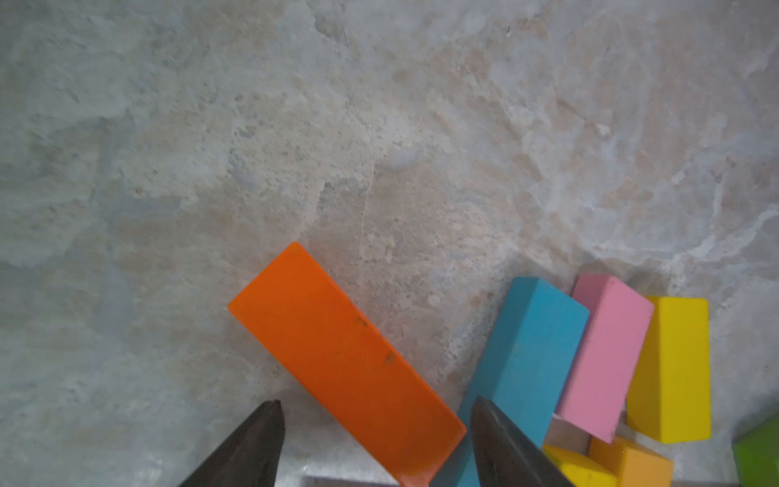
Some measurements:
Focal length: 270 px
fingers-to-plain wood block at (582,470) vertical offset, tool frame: down: 1.3 inches
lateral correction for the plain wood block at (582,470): right
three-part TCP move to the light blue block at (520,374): right: 2.1 inches, up: 0.2 inches and forward: 0.4 inches
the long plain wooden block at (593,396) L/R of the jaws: right
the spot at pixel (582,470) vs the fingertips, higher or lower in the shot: lower
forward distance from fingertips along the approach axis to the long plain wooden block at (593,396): 0.5 inches
